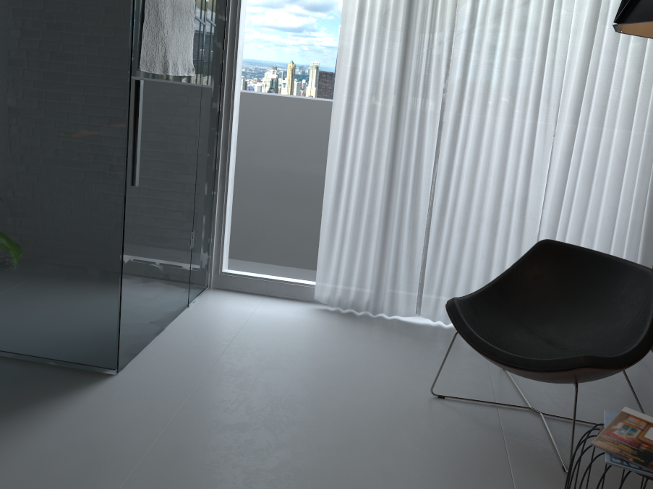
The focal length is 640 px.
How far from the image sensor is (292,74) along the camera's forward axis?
12.0ft

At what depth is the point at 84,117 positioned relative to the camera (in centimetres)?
259

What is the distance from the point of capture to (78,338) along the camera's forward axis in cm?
284

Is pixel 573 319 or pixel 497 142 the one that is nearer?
pixel 573 319

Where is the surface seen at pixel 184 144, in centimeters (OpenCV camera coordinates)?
(-72, -51, 321)

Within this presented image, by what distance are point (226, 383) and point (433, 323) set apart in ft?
4.59

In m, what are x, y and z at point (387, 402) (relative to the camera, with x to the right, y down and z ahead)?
(0.27, 0.68, 2.84)

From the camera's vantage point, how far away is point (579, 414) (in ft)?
9.48

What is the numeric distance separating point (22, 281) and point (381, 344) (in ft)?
5.76

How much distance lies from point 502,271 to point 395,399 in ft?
3.73

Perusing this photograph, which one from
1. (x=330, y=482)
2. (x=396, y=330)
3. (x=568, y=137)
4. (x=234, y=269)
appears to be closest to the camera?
(x=330, y=482)

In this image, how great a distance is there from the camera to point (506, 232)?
3.55m

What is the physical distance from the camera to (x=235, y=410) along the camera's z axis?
2663 millimetres

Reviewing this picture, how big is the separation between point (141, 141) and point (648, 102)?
255 cm

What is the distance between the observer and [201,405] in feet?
8.78

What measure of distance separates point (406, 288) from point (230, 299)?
1038 millimetres

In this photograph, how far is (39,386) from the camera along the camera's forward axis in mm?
2706

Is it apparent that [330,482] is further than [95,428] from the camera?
No

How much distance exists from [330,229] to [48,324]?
1.57m

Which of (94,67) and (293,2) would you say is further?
(293,2)

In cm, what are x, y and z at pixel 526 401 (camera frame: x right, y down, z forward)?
(90, 70, 294)

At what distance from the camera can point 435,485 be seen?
2312 mm

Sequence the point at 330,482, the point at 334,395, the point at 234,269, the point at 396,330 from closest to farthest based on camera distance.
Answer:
the point at 330,482 < the point at 334,395 < the point at 396,330 < the point at 234,269
